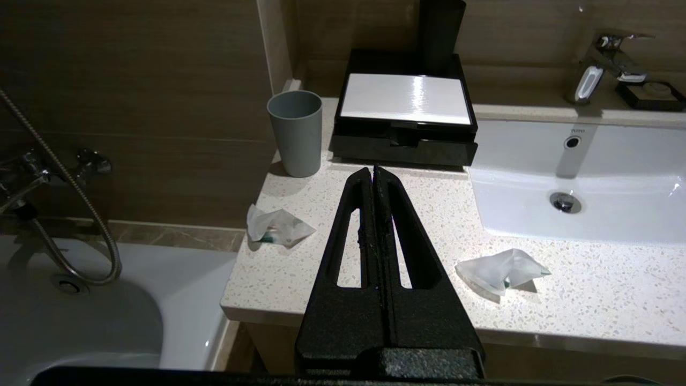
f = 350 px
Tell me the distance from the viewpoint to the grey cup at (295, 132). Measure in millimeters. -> Roughly 463 mm
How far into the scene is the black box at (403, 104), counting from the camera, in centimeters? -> Roughly 55.4 cm
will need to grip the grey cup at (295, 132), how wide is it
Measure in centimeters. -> Roughly 6.6 cm
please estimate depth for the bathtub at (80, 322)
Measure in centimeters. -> Roughly 86.8 cm
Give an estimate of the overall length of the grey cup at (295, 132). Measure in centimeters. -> Roughly 12.7 cm
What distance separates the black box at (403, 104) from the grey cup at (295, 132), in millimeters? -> Roughly 195 mm
